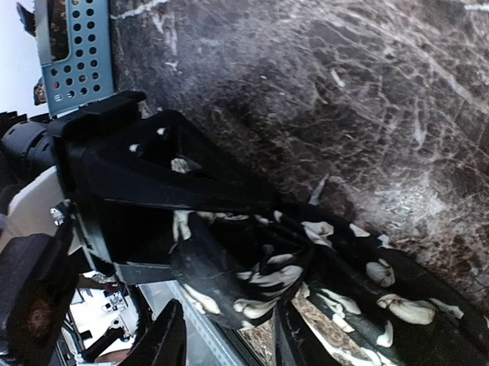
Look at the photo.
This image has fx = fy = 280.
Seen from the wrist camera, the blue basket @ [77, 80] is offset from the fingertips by 17 cm left.
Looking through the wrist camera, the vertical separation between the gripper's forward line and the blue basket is 6 cm up.
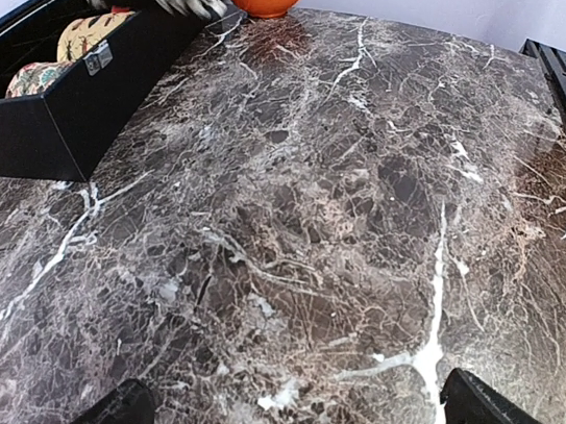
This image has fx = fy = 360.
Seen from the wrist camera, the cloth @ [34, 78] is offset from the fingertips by 19 cm left.
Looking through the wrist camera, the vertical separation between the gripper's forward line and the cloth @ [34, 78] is 9 cm up.
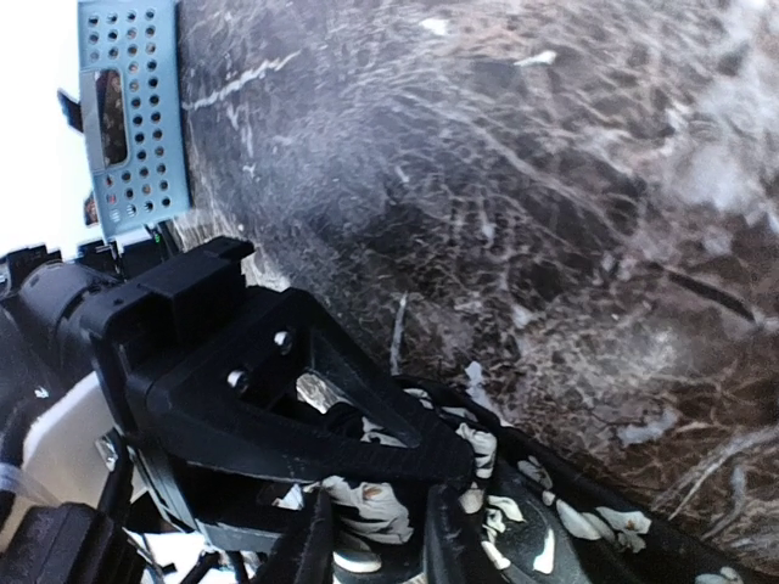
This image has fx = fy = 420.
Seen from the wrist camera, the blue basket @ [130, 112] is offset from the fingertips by 20 cm left.
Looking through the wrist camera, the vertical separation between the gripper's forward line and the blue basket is 10 cm up.
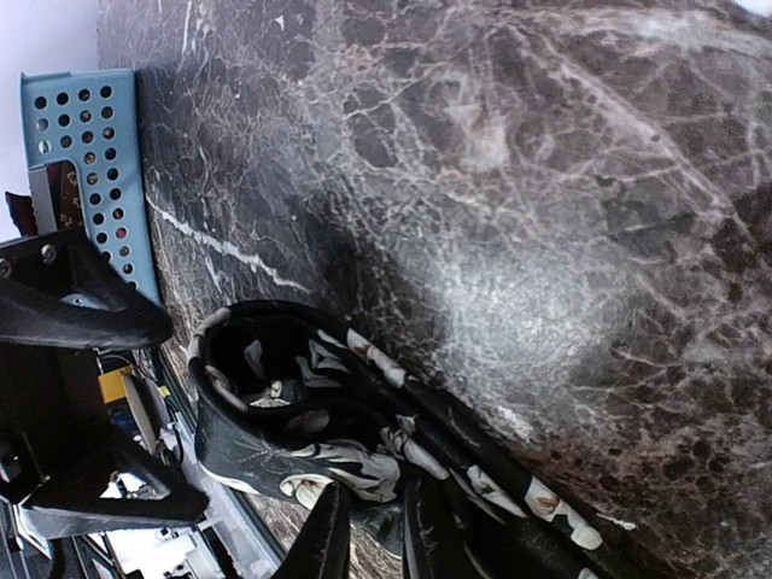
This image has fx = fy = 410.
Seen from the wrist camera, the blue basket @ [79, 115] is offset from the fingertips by 20 cm left.
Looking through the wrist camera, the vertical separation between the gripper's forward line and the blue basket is 10 cm up.
